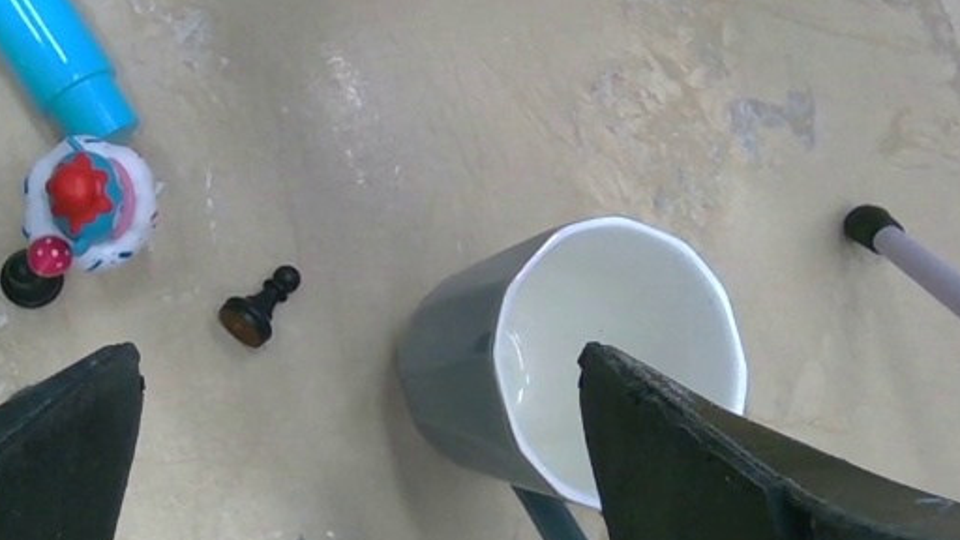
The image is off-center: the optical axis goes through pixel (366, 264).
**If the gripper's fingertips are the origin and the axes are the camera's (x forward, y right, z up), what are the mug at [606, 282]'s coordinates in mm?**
(106, 77, 21)

